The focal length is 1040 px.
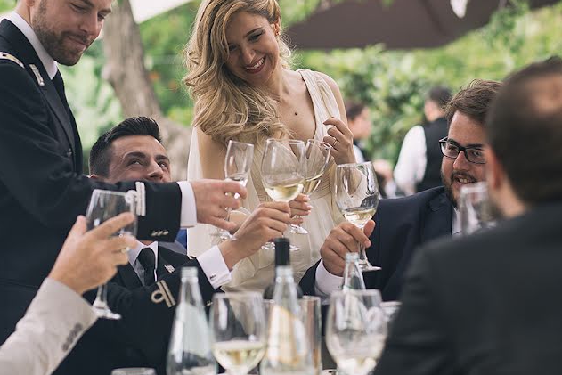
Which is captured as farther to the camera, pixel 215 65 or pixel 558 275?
pixel 215 65

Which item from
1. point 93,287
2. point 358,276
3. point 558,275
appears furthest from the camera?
point 358,276

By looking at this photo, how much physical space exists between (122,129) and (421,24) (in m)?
6.57

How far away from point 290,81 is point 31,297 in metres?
1.59

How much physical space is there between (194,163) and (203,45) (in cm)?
47

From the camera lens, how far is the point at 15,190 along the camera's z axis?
9.94ft

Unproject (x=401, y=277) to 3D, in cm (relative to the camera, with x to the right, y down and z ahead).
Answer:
(45, 34, 390)

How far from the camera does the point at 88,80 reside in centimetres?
1606

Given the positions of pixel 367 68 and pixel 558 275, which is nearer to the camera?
pixel 558 275

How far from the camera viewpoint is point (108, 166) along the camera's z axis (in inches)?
162

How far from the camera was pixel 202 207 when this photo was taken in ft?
10.1

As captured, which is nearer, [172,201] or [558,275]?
[558,275]

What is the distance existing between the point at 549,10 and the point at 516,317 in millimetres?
18609

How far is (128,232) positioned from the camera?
249cm

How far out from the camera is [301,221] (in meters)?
3.50

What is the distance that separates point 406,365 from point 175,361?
30.6 inches

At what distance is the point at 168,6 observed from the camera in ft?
28.2

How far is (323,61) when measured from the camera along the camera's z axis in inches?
622

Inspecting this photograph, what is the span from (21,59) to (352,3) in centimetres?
686

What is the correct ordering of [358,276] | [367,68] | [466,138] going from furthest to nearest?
[367,68] → [466,138] → [358,276]

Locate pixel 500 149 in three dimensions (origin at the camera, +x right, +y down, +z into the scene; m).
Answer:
(0.40, -0.07, 1.87)

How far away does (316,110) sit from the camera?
4268mm

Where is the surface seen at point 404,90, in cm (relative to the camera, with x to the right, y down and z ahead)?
(148, -116, 1240)
